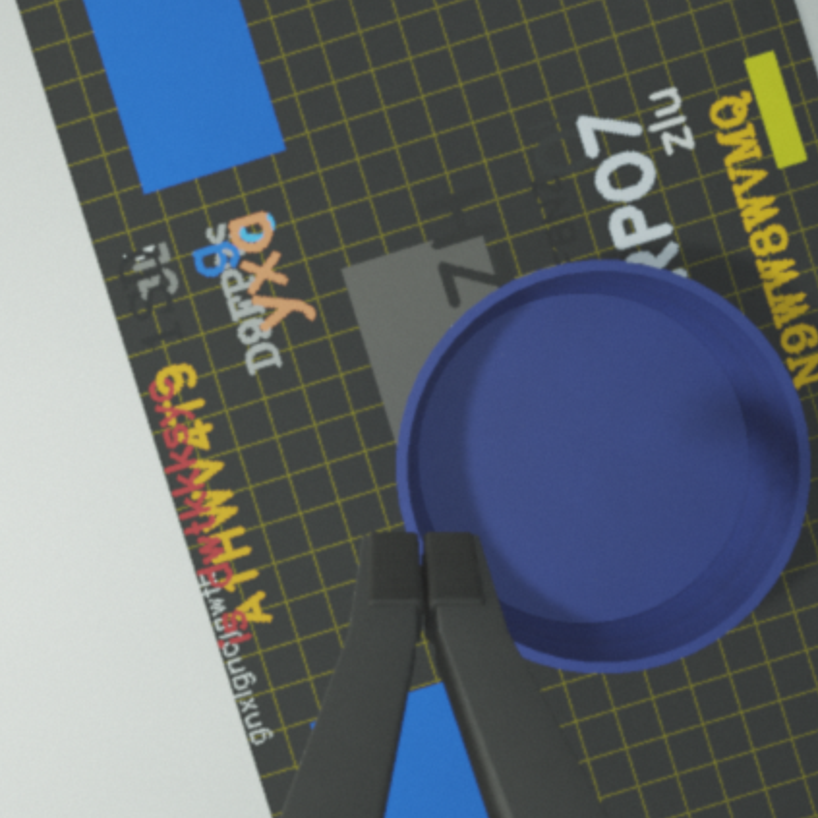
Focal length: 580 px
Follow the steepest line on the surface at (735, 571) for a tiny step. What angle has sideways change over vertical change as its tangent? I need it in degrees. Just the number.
14

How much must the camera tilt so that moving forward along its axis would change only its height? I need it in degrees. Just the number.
4

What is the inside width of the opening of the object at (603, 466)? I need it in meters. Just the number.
0.124

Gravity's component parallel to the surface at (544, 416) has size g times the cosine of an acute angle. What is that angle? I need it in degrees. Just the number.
90

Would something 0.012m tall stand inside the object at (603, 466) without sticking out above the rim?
yes

